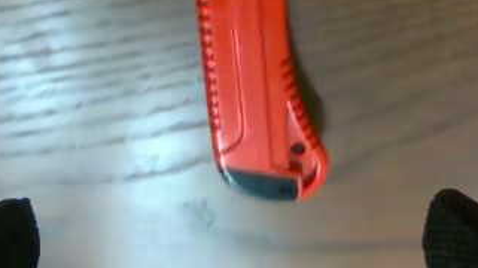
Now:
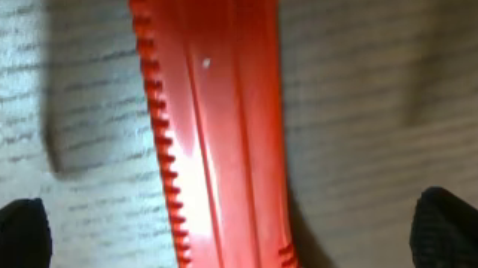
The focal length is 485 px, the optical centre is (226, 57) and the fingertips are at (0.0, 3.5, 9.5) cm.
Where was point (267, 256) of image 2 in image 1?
[271, 67]
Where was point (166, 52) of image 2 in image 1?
out of view
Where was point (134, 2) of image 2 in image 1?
out of view
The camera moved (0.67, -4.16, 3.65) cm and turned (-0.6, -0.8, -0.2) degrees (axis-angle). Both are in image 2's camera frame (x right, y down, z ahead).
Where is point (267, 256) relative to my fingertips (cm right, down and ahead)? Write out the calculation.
Match in image 1: (271, 67)
Lens distortion: small
Without the rotation = (271, 67) rotated by (0.6, 0.8, 0.2) degrees = (278, 62)
Shift in y = 62 - 256 = -194 px
Pixels from centre = 62 - 57 = 5 px
Depth = (focal length * move down - pixels from centre * move ahead) / shift = (485 * (-4.16) - 5 * 3.65) / (-194) = (-2017.6 - 18.25) / (-194) = -2035.85 / (-194) = 10.5 cm
Right of the camera = (x - centre x) * depth / focal length = (267 - 226) * 10.5 / 485 = 0.9 cm
Down from the camera = (y - centre y) * depth / focal length = (256 - 57) * 10.5 / 485 = 4.3 cm
Offset = (right, down, depth) - fingertips = (0.9, 4.3, 10.5) - (0.0, 3.5, 9.5) = (0.9, 0.8, 1.0) cm
Between the fingers? maybe
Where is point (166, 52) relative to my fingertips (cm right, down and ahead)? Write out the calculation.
Match in image 1: out of view, so can't triangulate
Depth by eye: about 8.1 cm
Right of the camera = (x - centre x) * depth / focal length = (166 - 226) * 8.1 / 485 = -1.0 cm
Down from the camera = (y - centre y) * depth / focal length = (52 - 57) * 8.1 / 485 = -0.1 cm
Offset = (right, down, depth) - fingertips = (-1.0, -0.1, 8.1) - (0.0, 3.5, 9.5) = (-1.0, -3.6, -1.4) cm
Between the fingers? no
